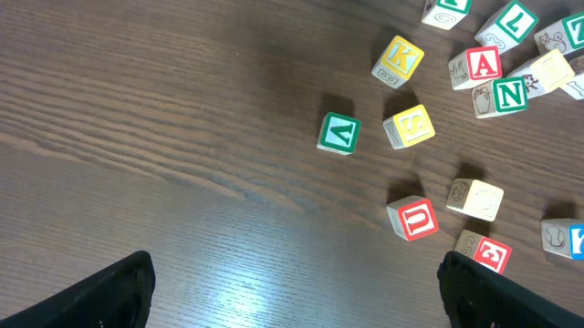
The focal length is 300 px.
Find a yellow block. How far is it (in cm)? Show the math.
Position in the image: (402, 56)
Opposite edges: (388, 48), (416, 66)
Apparent span = √((416 − 388)² + (66 − 48)²) = 33 px
Physical span ≈ 3.0 cm
Depth = focal length × physical span / apparent span = 300 × 3.0 / 33 = 27.3 cm
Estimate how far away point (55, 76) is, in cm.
28.5
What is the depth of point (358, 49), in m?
0.290
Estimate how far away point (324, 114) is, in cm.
28.8
